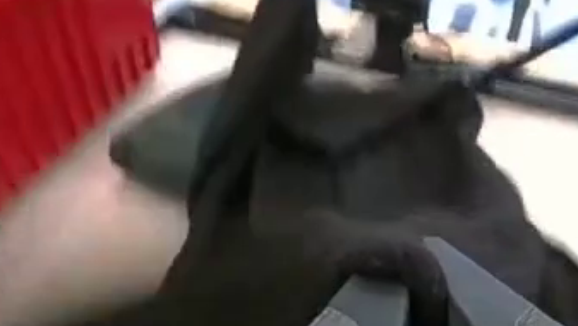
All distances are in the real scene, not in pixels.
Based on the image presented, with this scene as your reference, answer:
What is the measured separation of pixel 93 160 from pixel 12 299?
200 mm

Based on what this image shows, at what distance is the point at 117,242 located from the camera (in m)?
0.586

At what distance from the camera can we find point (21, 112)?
601 mm

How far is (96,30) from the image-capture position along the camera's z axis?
68.0 centimetres

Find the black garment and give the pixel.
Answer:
[367, 263]

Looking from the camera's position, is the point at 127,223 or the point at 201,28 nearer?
the point at 127,223

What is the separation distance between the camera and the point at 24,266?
0.566m

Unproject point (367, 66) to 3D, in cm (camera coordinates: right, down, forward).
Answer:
(11.8, -14.2, 80.9)

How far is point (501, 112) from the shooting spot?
759 mm

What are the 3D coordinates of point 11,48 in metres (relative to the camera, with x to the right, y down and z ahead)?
(-0.261, -0.109, 0.567)

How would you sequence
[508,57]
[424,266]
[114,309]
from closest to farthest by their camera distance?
[424,266]
[114,309]
[508,57]

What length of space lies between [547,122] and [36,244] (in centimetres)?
64.3

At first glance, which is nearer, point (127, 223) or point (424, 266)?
point (424, 266)

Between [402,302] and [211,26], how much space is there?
0.926m

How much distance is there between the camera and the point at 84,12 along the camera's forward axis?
25.72 inches

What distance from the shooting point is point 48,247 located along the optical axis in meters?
0.585

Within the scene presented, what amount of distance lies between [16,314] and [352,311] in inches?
20.69

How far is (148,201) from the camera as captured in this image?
63.2 centimetres
